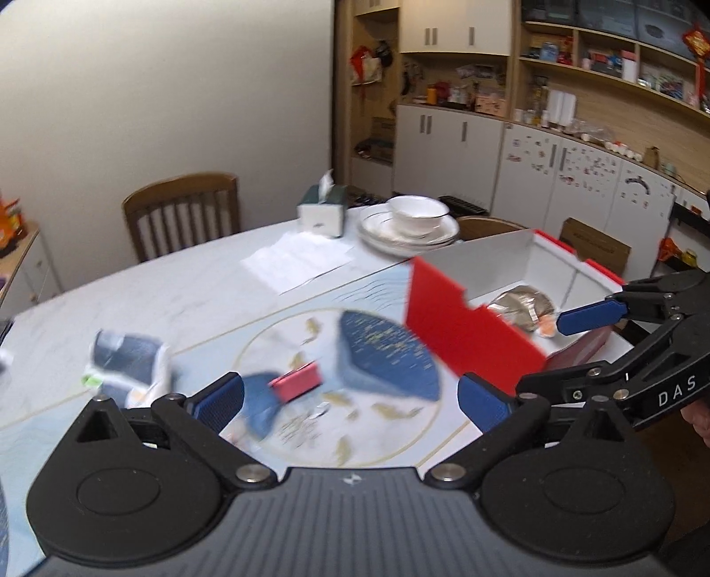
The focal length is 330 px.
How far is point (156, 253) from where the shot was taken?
3.752ft

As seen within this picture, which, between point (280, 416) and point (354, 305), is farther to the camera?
point (354, 305)

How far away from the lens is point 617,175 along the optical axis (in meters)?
1.323

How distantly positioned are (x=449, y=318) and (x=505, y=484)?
326mm

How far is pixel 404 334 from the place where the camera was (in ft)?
1.459

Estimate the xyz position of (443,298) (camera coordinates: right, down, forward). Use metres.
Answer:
(0.104, 0.004, 0.369)

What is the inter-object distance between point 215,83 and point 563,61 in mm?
1996

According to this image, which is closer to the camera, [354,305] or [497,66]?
[354,305]

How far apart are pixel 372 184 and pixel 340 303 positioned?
2.798 metres

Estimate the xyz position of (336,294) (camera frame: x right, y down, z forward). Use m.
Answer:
(-0.024, -0.001, 0.517)

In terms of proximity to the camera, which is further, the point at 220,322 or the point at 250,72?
the point at 250,72

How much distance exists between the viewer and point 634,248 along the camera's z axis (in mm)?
1360

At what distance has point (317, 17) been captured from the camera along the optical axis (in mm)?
1042

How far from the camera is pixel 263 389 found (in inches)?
14.12

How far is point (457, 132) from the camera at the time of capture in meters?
2.114

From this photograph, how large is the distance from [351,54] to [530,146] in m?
1.978

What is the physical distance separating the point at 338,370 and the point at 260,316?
15.2cm

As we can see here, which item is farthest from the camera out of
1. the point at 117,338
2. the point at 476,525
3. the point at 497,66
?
the point at 497,66

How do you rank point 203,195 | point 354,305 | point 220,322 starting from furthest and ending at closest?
point 203,195 → point 354,305 → point 220,322

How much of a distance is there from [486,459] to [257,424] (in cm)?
30.0

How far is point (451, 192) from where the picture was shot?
2.363 meters

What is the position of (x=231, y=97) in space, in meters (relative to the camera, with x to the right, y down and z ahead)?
(-0.459, -0.759, 1.049)

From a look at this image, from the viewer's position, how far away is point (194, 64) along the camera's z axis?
88.9 centimetres
